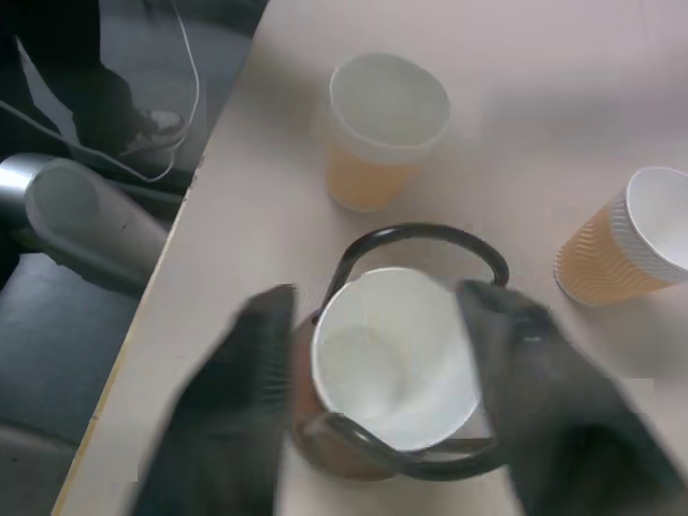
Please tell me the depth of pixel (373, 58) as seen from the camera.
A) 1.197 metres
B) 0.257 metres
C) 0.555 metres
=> B)
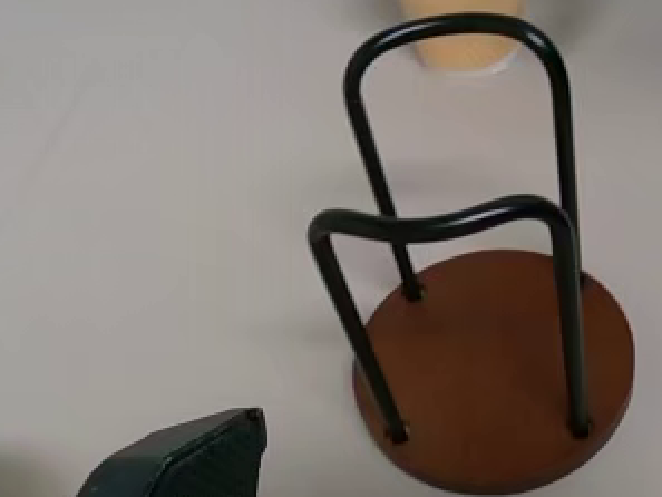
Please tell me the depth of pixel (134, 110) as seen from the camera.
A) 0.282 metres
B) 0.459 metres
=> B)
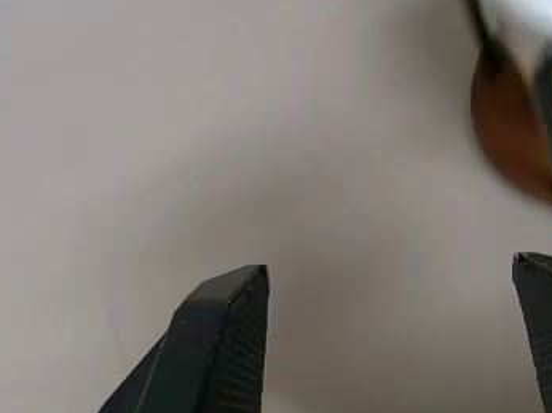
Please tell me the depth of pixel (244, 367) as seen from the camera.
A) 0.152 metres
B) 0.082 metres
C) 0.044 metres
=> B)
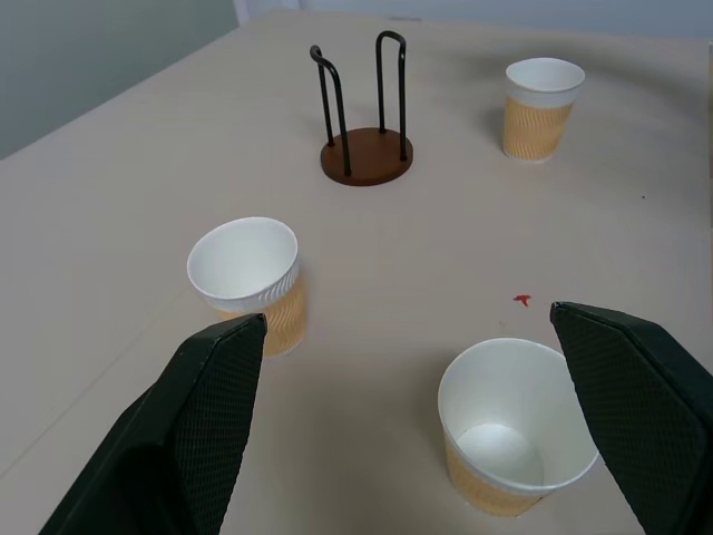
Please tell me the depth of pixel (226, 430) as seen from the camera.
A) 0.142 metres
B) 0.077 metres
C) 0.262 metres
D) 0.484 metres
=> B)
